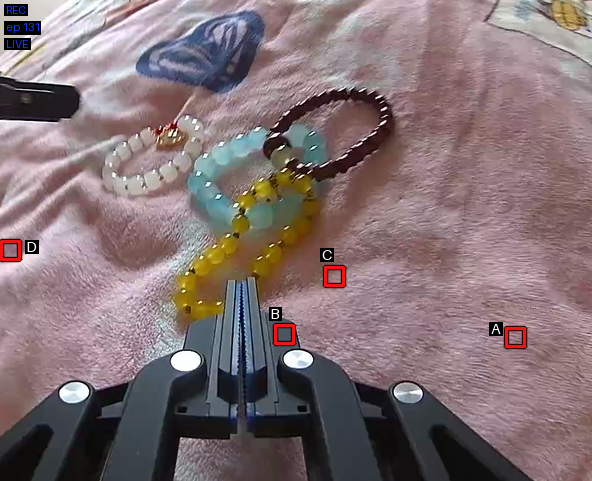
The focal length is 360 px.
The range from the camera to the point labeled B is 9.5 centimeters.
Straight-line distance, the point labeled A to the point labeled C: 7.2 centimeters.
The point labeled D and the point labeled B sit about 19.6 centimeters from each other.
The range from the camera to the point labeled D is 17.4 centimeters.
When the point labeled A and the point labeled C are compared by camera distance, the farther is the point labeled C.
